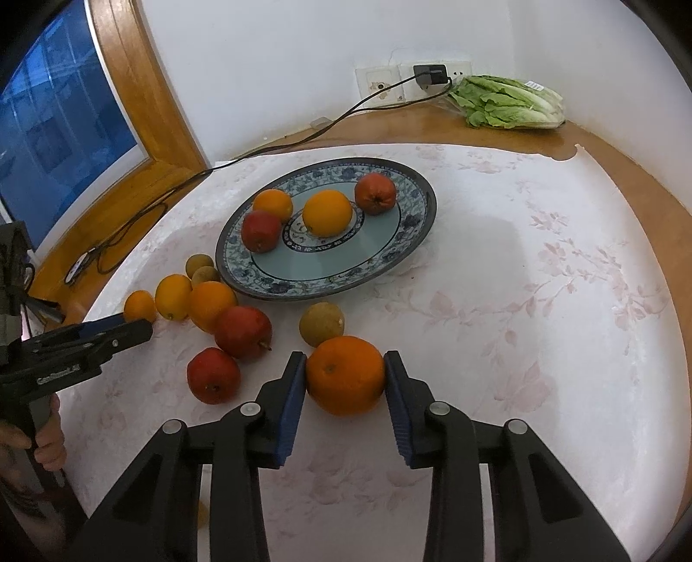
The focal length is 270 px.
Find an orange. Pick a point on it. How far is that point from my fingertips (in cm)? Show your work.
Where the fingertips would meet: pixel (349, 363), depth ≈ 12.9 cm
Orange: pixel (346, 374), depth ≈ 10.1 cm
Forward = object depth - fingertip depth = 10.1 - 12.9 = -2.8 cm
Right of the fingertips ≈ -0.1 cm
Down from the fingertips ≈ -0.4 cm
Straight-line distance = sqrt(forward^2 + right^2 + down^2) = sqrt((-2.8)^2 + (-0.1)^2 + (-0.4)^2) = 2.8 cm
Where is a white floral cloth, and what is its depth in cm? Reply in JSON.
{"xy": [541, 303], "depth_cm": 12.6}
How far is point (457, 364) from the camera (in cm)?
12.1
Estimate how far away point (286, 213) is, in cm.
20.7
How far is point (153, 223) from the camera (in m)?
0.356
